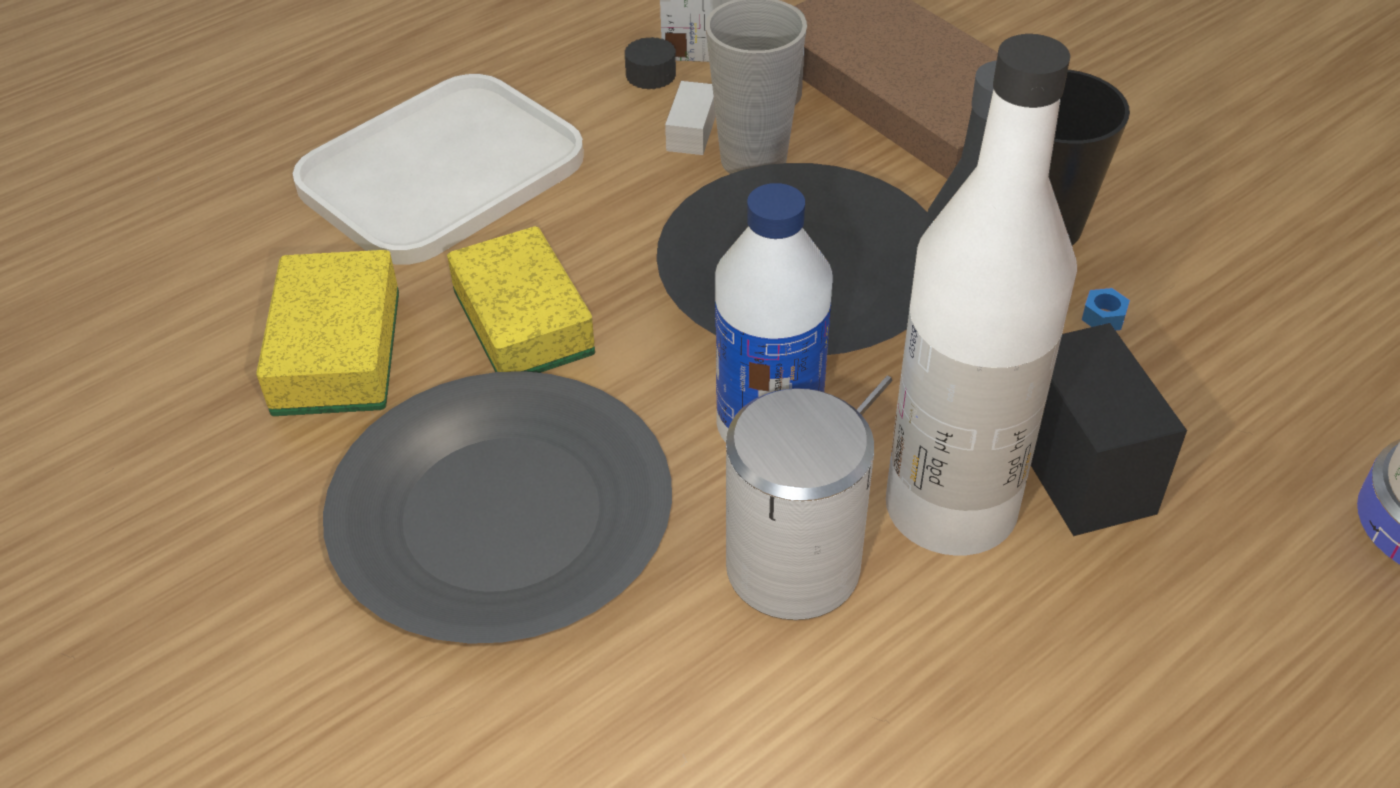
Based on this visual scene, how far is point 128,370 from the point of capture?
903 mm

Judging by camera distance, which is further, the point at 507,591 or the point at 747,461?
the point at 507,591

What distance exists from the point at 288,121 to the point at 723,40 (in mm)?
343

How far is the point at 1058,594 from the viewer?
77.7 cm

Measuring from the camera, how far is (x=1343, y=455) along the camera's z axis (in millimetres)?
842

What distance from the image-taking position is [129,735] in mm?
725

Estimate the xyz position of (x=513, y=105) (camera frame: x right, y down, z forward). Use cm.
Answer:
(-14.2, -22.0, 108.7)

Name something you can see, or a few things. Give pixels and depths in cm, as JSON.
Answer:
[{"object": "sponge", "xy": [329, 333], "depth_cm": 87.0}, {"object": "cap", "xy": [650, 63], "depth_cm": 109.1}]

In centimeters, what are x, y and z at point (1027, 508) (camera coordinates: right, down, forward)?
(18.8, 6.6, 81.8)

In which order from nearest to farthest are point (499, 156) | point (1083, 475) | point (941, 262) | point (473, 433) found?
1. point (941, 262)
2. point (1083, 475)
3. point (473, 433)
4. point (499, 156)

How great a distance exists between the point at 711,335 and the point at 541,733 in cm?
29.9

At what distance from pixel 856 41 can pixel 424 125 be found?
33.4 cm

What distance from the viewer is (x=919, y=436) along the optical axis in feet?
2.44

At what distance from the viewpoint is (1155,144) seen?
104.8 centimetres

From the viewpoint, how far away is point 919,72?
106.1 centimetres

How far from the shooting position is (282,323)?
0.88 m

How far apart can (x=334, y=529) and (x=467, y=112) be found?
40.9 cm

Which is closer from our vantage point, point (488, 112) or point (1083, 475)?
point (1083, 475)
